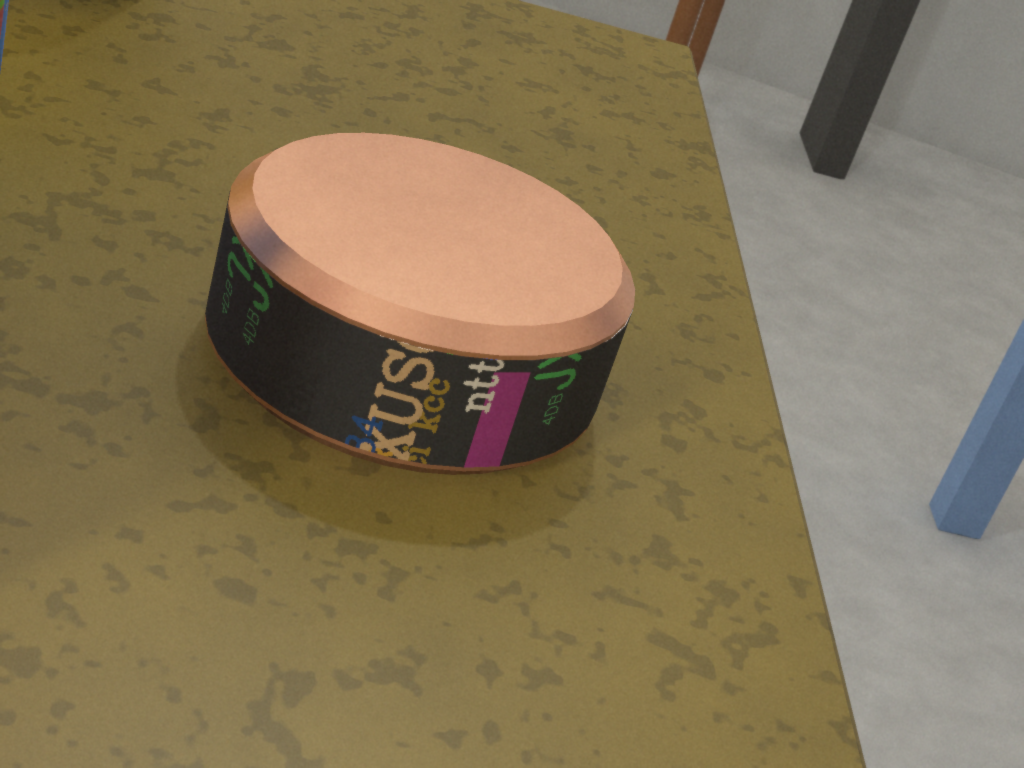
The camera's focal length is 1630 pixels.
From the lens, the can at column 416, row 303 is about 299 millimeters away.
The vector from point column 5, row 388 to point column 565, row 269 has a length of 110 millimeters.
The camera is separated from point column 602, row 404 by 357 millimeters.
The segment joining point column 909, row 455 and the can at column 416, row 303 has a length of 1783 millimeters.
